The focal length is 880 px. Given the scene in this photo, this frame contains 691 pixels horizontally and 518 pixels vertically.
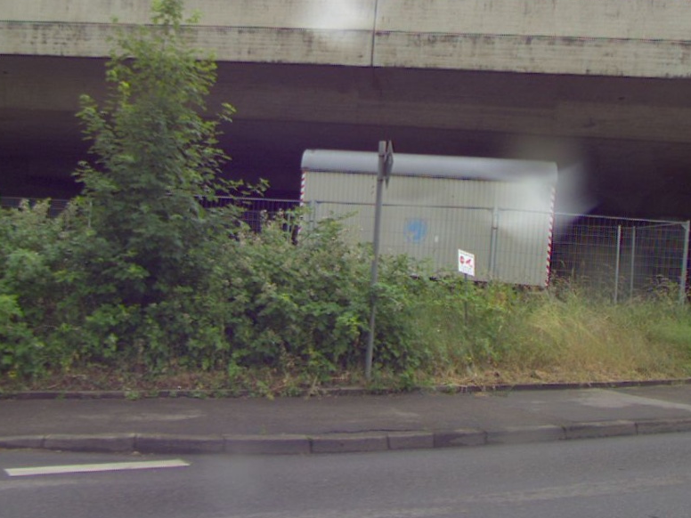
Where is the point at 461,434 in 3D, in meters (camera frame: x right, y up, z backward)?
(1.09, -1.63, -8.58)

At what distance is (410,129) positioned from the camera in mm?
25174

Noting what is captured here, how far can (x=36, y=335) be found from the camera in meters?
9.71

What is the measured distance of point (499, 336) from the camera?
39.4 ft

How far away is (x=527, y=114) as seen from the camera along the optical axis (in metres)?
23.2

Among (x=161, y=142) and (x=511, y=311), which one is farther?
(x=511, y=311)

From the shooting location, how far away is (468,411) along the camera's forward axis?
9.13 m

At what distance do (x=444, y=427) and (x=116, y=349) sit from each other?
3845 mm

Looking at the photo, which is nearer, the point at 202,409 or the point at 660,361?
the point at 202,409

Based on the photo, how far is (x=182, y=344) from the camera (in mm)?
9960

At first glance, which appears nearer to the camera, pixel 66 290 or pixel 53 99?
pixel 66 290

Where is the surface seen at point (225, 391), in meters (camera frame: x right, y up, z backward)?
(-1.33, -1.40, -9.52)

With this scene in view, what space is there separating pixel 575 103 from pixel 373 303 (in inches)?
555

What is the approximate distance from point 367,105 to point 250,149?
9164 mm

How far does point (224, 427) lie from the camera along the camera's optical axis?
7659 millimetres

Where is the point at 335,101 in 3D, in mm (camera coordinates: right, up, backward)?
(-335, 4004, -23547)

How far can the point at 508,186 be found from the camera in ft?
58.5

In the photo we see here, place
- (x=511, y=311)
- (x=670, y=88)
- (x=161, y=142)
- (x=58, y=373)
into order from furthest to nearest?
1. (x=670, y=88)
2. (x=511, y=311)
3. (x=161, y=142)
4. (x=58, y=373)

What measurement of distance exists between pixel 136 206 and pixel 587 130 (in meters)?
16.3

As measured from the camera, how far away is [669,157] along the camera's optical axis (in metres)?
27.0

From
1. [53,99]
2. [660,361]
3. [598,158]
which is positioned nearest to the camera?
[660,361]

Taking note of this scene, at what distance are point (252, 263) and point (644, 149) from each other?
18.1 meters

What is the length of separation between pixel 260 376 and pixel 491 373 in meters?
3.17
